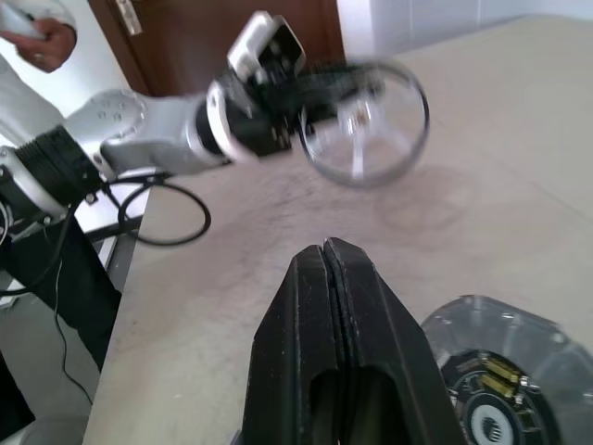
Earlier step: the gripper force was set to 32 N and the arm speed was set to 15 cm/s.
Operator: Camera-to-point at 365,120 range? I need it in centimetres. Tell me briefly.
Robot: It's 23 centimeters away.
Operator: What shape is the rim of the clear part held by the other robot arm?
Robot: Round, like a ring.
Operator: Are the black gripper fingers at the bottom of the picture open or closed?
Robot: The black gripper fingers are closed together.
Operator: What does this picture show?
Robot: A robot arm holds a clear round part with a dark rim over a pale tabletop, while black gripper fingers point in from the bottom near a clear-cased device and a person stands in the background.
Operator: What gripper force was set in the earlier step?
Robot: The gripper force was set to 32 N.
